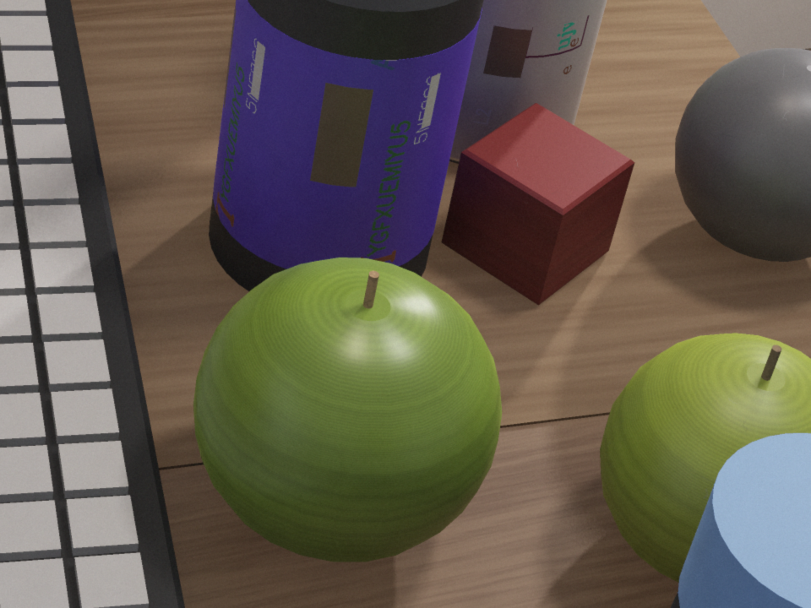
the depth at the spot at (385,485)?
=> 48.7 cm
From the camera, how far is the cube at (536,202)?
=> 59.7 cm
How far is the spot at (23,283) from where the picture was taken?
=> 56.7 cm
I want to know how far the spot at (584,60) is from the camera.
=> 64.8 cm
